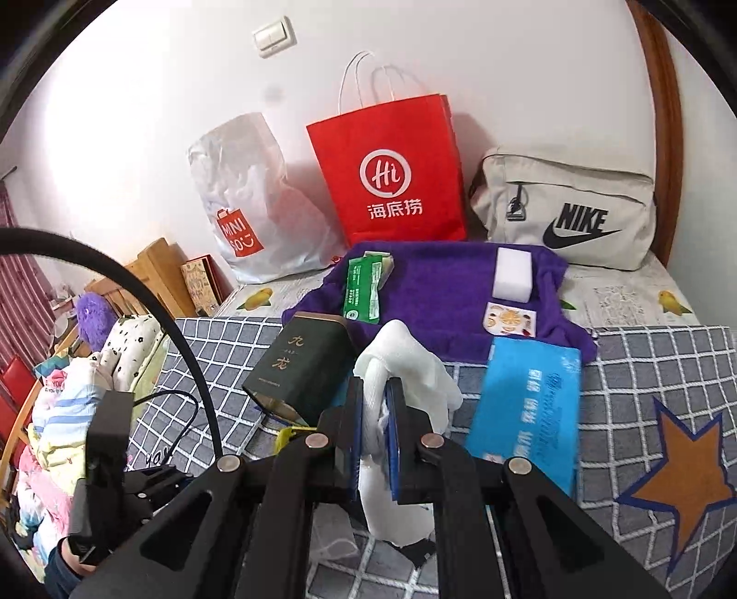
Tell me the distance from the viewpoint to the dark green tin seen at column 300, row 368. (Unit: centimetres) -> Around 26.9 centimetres.
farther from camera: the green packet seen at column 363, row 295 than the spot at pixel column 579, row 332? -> Yes.
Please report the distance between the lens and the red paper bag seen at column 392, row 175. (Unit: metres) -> Around 0.416 metres.
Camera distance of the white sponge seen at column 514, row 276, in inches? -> Around 13.1 inches.
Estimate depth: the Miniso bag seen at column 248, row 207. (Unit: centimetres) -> Around 42.2 centimetres.
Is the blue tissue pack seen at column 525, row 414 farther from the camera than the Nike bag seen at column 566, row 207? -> No.
